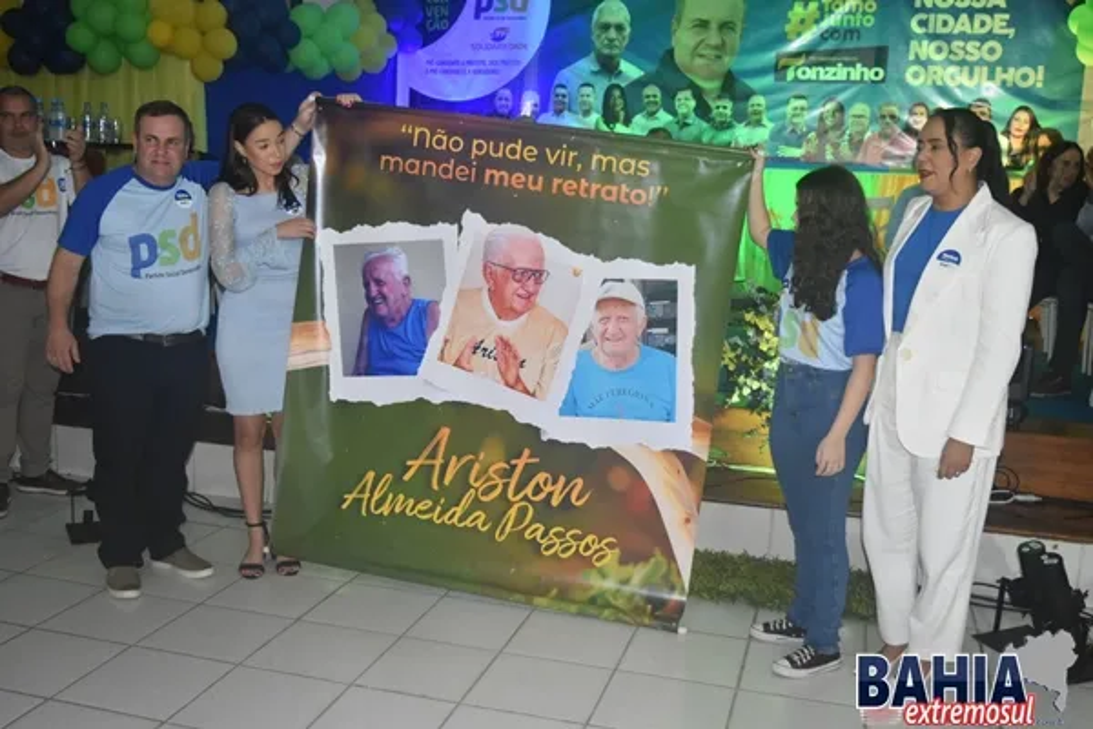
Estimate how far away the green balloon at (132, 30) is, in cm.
629.9
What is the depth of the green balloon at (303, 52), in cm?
653.5
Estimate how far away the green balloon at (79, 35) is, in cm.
643.8
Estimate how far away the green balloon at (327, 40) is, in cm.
654.3
